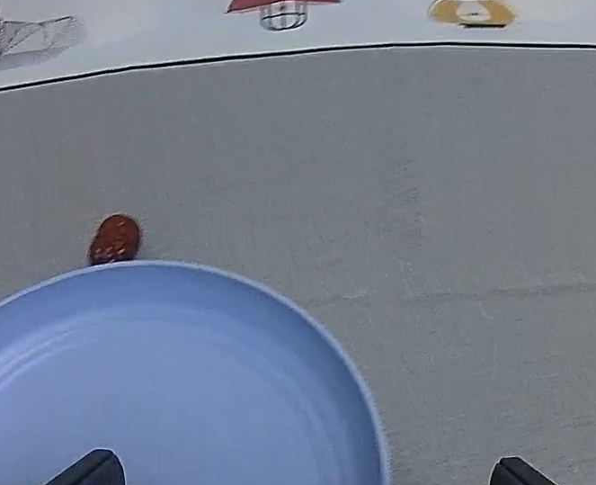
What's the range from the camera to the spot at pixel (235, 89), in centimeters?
41.4
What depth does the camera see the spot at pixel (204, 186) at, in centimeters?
35.1
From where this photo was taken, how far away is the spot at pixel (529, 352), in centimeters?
26.2
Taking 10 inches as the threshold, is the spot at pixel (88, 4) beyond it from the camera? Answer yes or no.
Yes.
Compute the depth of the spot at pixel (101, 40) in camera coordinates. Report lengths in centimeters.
47.2
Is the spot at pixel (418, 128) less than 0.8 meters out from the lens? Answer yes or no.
Yes.
